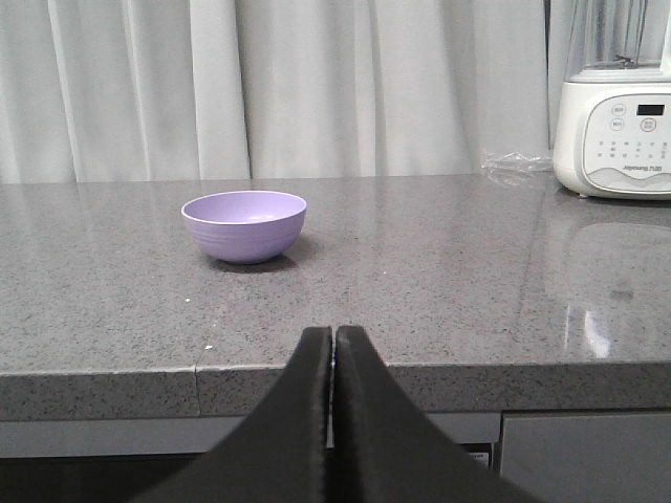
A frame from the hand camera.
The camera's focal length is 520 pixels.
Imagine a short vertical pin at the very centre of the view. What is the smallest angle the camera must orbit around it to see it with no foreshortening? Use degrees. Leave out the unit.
20

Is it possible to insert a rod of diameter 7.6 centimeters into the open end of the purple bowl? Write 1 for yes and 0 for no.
1

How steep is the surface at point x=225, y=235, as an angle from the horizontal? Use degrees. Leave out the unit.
76

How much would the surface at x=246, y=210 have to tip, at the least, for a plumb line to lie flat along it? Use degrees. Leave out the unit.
26

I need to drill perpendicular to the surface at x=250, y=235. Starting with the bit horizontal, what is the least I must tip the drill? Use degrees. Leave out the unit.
16

